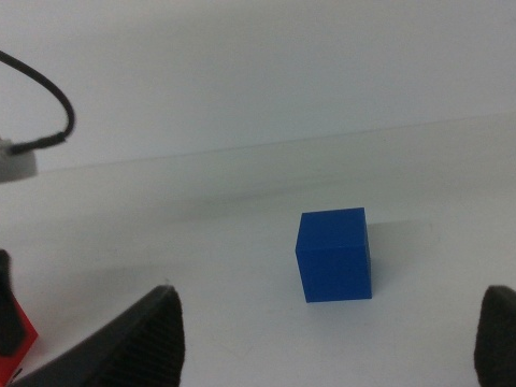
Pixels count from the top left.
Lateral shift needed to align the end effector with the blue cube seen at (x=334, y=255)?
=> Should be 0.013 m to the right.
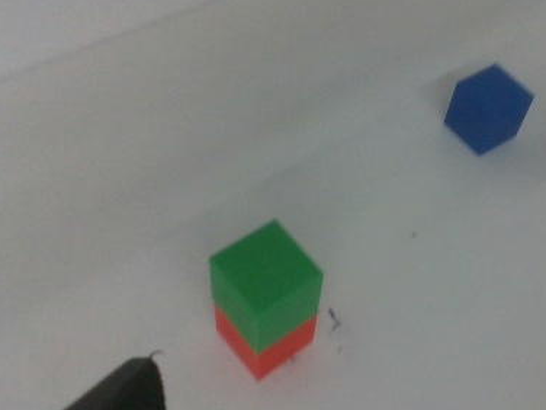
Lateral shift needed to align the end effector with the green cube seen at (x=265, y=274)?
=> Should be 0.051 m to the left.
